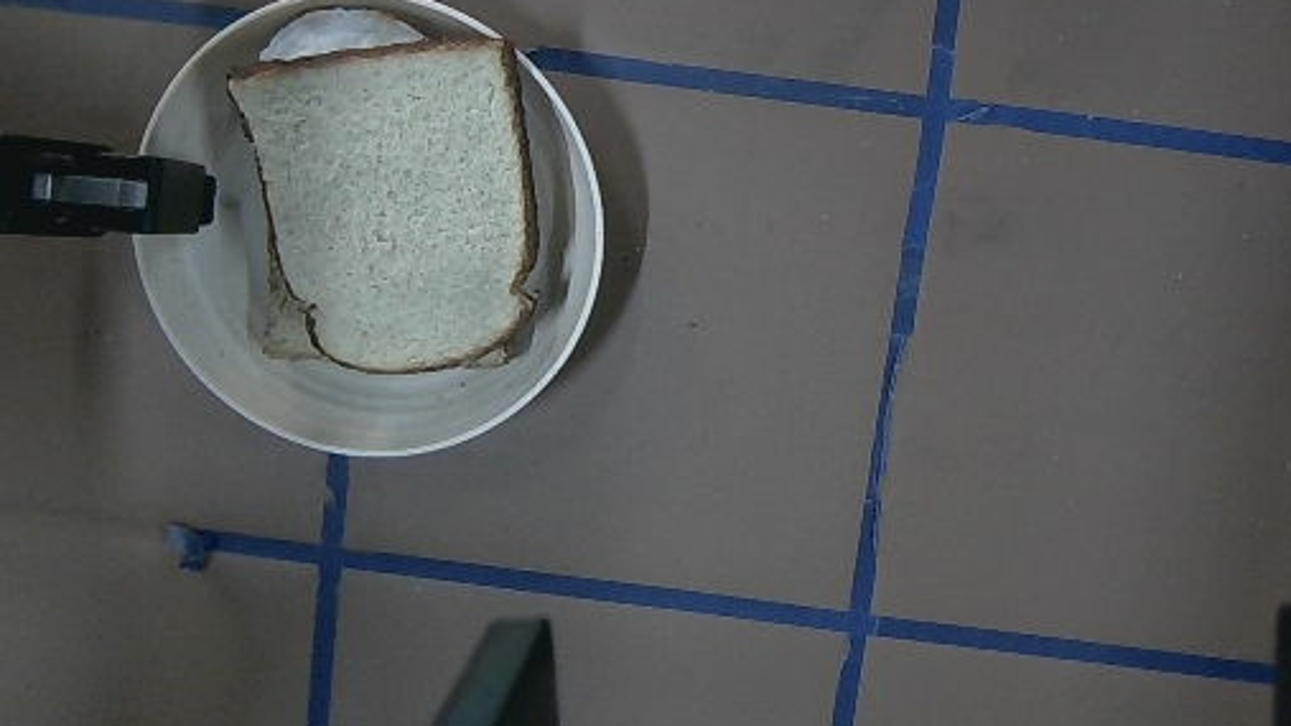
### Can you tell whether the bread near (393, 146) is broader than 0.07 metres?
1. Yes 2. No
1. Yes

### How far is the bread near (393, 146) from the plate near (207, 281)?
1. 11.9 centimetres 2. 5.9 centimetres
1. 11.9 centimetres

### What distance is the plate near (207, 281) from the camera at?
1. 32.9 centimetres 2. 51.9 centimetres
2. 51.9 centimetres

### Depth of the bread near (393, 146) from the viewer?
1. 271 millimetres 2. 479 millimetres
2. 479 millimetres

